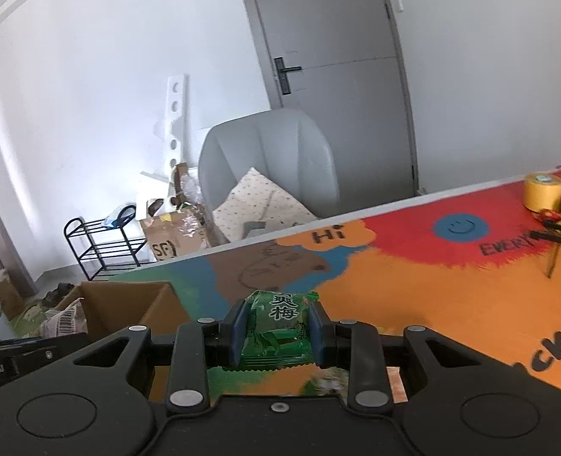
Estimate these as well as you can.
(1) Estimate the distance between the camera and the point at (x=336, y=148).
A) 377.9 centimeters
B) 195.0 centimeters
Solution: B) 195.0 centimeters
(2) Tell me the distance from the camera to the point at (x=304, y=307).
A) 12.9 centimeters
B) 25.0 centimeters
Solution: A) 12.9 centimeters
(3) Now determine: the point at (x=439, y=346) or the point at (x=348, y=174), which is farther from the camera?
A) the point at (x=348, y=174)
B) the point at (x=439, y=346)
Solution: A) the point at (x=348, y=174)
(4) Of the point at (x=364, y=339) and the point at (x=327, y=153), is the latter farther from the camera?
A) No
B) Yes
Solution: B) Yes
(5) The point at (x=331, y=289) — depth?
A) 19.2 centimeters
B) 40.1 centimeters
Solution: B) 40.1 centimeters
